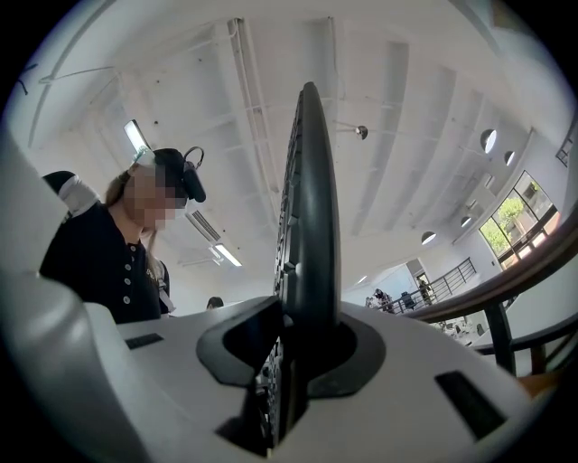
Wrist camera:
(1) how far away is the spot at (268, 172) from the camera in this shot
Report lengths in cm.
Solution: ~246.0 cm
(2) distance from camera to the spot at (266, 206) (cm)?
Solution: ~307.2 cm
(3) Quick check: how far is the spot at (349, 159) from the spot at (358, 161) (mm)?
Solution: ~245 mm
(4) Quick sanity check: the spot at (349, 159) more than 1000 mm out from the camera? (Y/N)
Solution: Y
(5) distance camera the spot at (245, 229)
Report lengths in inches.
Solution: ~138.3 in
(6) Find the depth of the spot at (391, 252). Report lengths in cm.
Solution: ~441.4 cm
